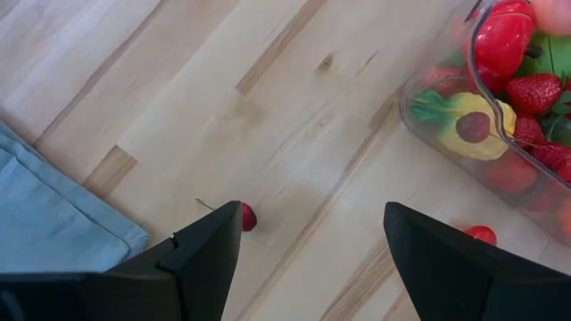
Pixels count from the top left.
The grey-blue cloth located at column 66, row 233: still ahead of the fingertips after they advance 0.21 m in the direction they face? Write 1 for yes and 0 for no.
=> 0
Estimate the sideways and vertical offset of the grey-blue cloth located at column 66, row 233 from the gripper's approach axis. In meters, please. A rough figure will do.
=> left: 0.18 m and down: 0.07 m
